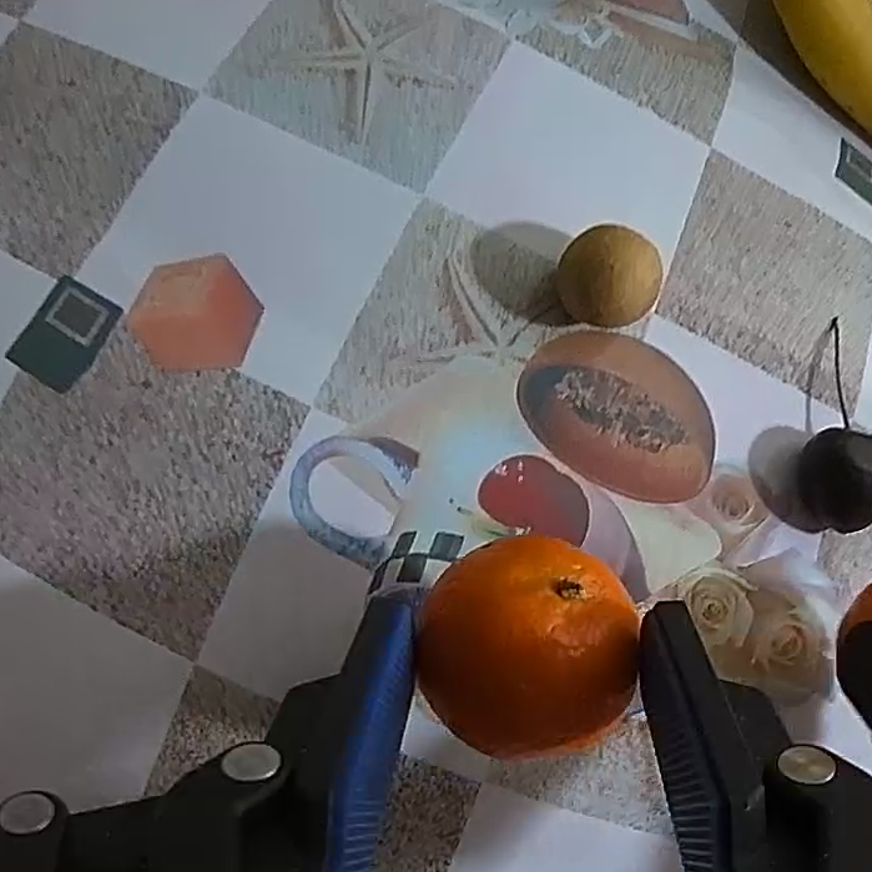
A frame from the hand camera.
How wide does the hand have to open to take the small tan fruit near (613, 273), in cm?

2.5 cm.

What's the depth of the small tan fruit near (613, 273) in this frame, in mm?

172 mm.

